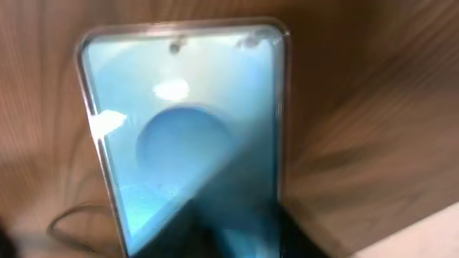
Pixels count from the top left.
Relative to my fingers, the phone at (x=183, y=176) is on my left.
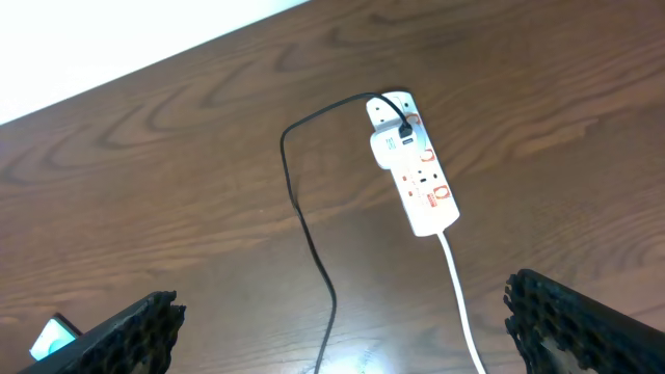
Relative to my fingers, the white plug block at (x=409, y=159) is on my right.
